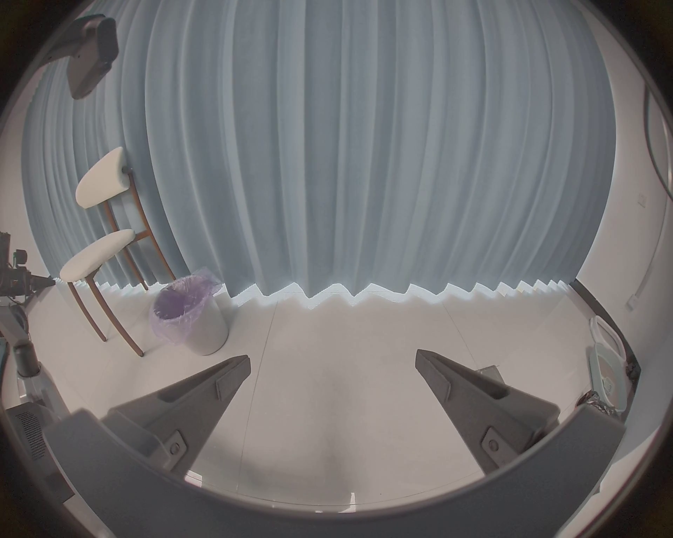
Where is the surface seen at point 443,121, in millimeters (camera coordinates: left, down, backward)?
(-328, -448, -398)

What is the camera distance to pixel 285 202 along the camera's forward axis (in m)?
0.641

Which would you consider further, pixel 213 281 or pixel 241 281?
pixel 241 281

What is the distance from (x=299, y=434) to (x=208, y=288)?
0.520 meters

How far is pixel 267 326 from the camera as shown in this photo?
27.40 inches

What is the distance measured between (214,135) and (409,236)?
0.788 metres

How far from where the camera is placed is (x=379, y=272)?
0.790 meters

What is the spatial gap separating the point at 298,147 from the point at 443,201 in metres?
0.508

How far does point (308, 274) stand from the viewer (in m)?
0.705

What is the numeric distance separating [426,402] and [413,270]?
502 millimetres

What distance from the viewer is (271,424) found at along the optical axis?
15.81 inches

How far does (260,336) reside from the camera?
2.136 feet

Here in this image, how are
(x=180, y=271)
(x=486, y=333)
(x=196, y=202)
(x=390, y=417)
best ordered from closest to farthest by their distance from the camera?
(x=390, y=417) → (x=196, y=202) → (x=486, y=333) → (x=180, y=271)

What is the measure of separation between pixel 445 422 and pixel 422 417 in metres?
0.076

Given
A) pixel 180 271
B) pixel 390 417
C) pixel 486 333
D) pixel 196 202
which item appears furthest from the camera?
pixel 180 271

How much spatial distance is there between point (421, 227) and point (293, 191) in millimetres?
460

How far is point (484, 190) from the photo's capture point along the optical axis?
511mm

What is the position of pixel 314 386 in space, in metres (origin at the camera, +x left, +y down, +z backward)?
(0.065, 0.364, -0.505)

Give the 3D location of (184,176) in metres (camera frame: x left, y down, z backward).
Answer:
(0.593, -0.368, -0.534)

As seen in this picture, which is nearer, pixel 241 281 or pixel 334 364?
pixel 334 364

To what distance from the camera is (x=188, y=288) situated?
56.2cm

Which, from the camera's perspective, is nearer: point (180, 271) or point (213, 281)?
point (213, 281)

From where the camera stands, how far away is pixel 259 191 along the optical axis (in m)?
0.559
